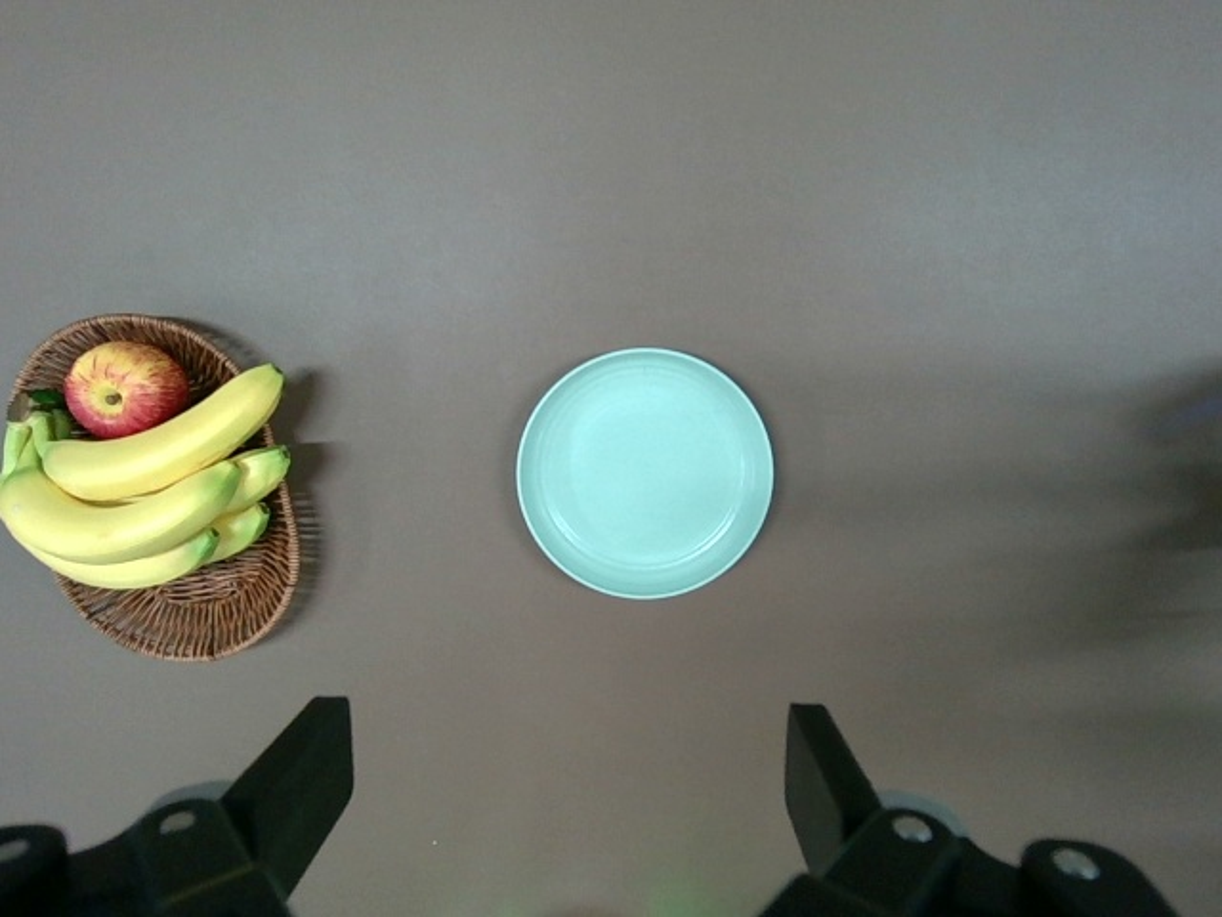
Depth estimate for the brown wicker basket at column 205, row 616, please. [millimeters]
611 millimeters.
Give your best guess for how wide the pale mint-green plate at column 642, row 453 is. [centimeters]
19.8 centimeters.
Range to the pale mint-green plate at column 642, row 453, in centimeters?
59.3 centimeters.
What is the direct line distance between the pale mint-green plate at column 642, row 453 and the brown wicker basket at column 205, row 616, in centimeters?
38.7 centimeters.
